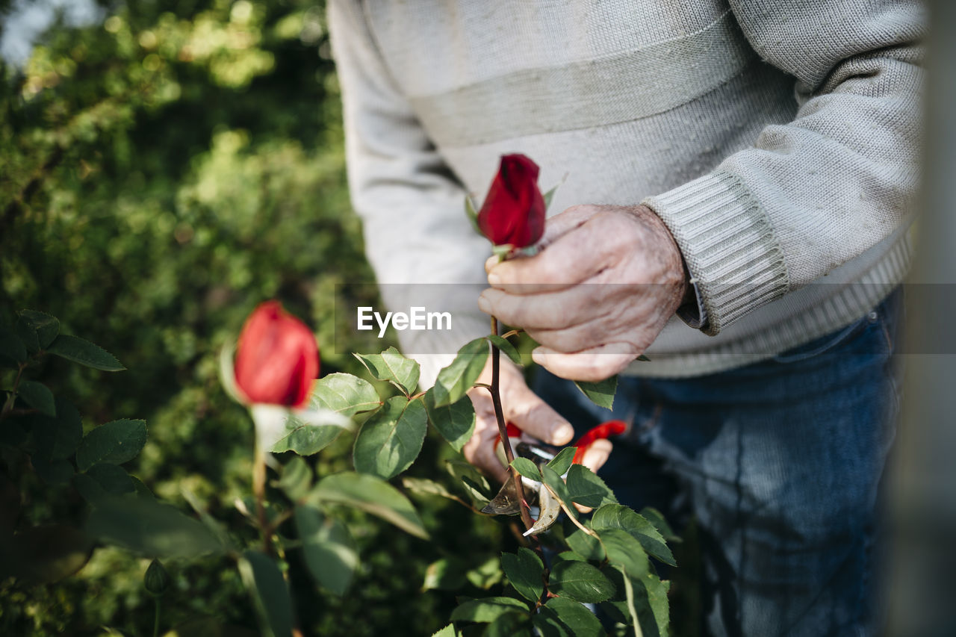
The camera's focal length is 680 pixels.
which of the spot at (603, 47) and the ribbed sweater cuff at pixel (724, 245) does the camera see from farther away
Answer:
the spot at (603, 47)
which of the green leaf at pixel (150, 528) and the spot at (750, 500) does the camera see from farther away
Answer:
the spot at (750, 500)
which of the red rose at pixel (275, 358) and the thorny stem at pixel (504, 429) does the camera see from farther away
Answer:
the thorny stem
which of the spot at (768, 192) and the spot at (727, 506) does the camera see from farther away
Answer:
the spot at (727, 506)
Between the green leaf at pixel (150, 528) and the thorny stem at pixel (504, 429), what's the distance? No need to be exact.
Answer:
218 mm
